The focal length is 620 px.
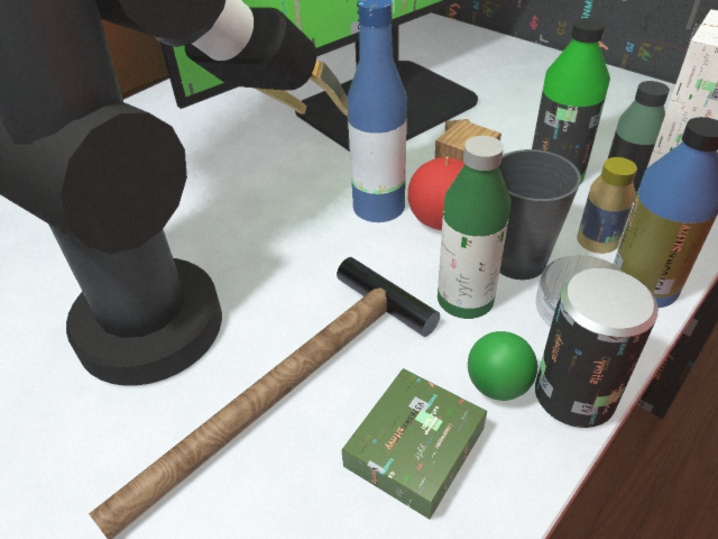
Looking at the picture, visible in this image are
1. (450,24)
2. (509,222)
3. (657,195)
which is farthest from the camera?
(450,24)

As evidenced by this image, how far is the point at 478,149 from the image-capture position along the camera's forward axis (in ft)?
1.579

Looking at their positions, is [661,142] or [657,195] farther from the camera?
[661,142]

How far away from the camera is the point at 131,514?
0.443m

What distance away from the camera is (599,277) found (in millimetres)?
449

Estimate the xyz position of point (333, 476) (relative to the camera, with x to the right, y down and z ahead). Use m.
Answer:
(-0.019, 0.160, 0.476)

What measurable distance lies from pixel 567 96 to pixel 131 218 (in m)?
0.452

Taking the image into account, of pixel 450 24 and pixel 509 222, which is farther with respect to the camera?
pixel 450 24

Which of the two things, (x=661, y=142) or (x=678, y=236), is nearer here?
(x=678, y=236)

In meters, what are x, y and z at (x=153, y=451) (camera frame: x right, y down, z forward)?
(-0.166, 0.147, 0.497)

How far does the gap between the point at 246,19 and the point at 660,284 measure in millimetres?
432

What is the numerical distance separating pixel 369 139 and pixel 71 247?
0.296 metres

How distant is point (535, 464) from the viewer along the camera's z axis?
478mm

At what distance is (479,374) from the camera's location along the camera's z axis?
49.3 centimetres

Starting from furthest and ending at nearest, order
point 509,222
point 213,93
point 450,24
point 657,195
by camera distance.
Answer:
point 450,24
point 213,93
point 509,222
point 657,195

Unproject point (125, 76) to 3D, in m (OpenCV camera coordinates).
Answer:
(-0.485, -0.399, 1.281)

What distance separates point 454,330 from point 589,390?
5.77 inches

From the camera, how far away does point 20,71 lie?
0.372m

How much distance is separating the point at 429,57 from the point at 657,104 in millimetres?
435

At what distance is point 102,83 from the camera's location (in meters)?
0.406

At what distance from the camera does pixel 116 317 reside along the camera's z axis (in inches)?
20.47

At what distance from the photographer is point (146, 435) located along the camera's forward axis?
50.9cm

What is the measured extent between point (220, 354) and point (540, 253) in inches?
12.41
